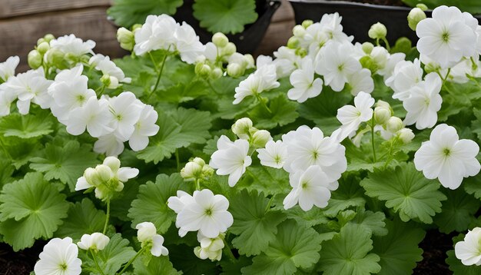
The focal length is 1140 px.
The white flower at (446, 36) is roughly 50 millimeters across.
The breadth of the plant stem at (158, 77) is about 3 millimeters.
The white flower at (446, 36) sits 921 millimeters from the camera.
